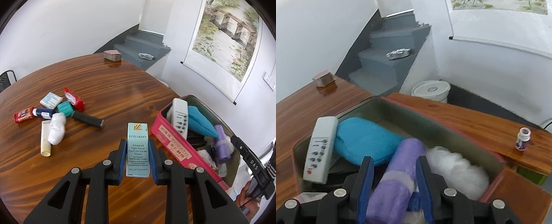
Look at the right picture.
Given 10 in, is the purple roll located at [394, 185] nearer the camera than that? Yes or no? Yes
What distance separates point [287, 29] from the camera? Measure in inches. 50.0 in
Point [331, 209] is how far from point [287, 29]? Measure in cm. 203.8 cm
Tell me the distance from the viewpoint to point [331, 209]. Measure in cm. 5.6 cm
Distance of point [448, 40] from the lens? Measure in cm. 121.3 cm
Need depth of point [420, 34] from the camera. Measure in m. 1.296 m
